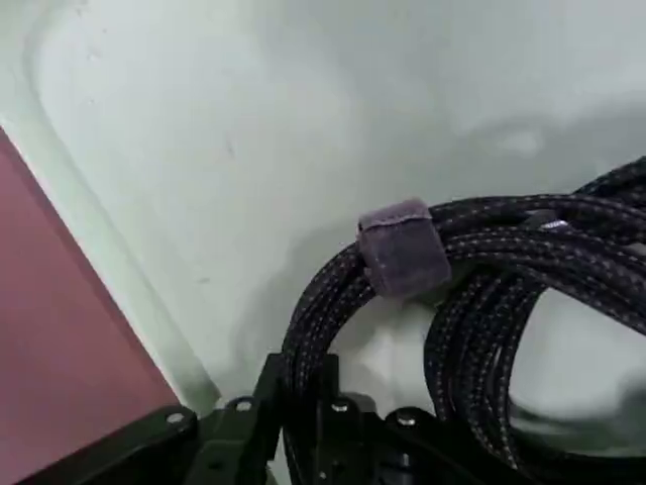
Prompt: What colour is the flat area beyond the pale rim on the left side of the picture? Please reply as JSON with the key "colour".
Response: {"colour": "dusty red"}

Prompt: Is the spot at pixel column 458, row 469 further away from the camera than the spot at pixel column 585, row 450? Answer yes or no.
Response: no

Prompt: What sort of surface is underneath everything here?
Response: A smooth, pale tray-like surface

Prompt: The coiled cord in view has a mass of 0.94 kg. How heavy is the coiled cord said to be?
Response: The coiled cord is said to have a mass of 0.94 kg.

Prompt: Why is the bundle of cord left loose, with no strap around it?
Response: It isn't left loose; a strap is wrapped around the bundle.

